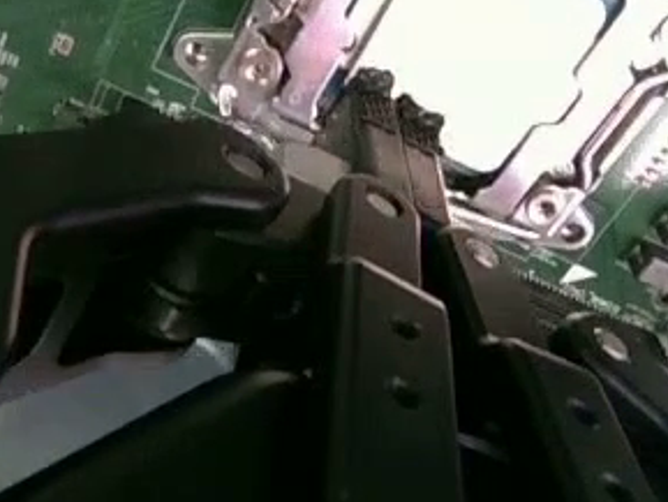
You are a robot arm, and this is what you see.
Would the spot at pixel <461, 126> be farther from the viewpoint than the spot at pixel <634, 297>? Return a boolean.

False

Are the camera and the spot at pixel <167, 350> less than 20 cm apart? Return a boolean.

True

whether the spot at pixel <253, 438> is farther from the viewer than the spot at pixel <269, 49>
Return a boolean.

False

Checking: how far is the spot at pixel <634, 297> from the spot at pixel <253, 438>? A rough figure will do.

16 cm.

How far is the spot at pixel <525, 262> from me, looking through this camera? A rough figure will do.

22 cm.

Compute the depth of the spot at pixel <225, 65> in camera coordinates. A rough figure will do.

18 cm.

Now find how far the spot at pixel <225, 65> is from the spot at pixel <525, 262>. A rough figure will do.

8 cm.

